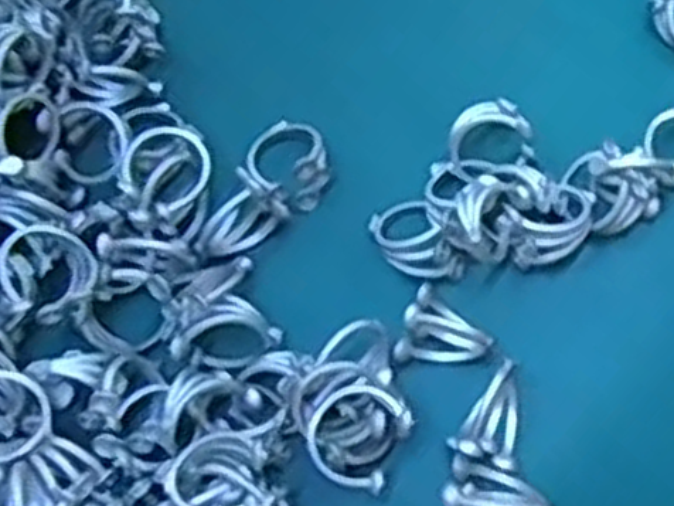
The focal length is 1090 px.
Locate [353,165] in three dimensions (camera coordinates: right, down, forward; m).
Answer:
(0.004, -0.023, 0.289)

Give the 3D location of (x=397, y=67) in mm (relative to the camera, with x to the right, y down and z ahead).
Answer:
(17, -51, 298)

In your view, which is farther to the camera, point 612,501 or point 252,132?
point 252,132

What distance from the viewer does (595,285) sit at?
27.4 centimetres

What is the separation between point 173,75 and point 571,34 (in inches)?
4.28

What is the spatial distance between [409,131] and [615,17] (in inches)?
2.57

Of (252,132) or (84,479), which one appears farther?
(252,132)

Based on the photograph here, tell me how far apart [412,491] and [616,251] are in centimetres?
7.9

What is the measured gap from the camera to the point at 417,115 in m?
0.29

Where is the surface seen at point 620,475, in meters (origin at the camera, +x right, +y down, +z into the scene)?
(0.069, 0.054, 0.264)

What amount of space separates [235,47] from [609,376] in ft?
0.44

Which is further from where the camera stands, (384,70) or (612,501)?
(384,70)

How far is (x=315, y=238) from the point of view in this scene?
0.926ft

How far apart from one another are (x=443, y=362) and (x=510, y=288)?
2.5 cm

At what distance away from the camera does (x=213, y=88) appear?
0.30 meters

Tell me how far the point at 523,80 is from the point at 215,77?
0.08 m

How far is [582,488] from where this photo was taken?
0.860 feet

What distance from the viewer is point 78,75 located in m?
0.29

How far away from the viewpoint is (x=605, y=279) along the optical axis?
0.901ft

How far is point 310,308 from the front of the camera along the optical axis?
0.28 m

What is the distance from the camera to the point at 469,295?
0.27 metres
